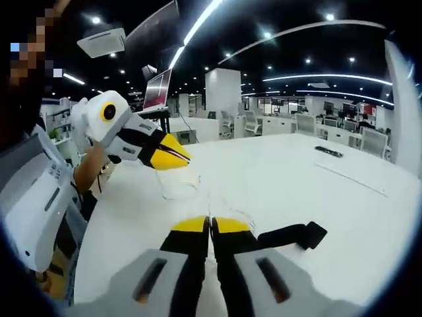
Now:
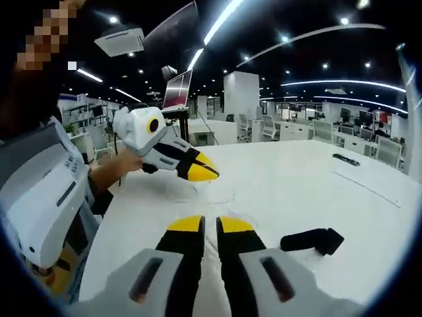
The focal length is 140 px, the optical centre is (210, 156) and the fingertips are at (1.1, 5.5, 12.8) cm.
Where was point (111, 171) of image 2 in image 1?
[87, 169]
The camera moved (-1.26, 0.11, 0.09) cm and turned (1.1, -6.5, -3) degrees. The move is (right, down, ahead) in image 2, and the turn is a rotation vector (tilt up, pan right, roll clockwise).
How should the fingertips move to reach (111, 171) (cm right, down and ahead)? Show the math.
Same point in image 1: (87, 169)
Lens distortion: too large to triangulate
Depth ≈ 25.0 cm
Right of the camera ≈ -21.9 cm
Down from the camera ≈ 3.2 cm
From the fingertips = (right, down, depth) - fingertips = (-21.9, 3.2, 25.0) - (1.1, 5.5, 12.8) = (-23.0, -2.3, 12.2) cm
Between the fingers? no
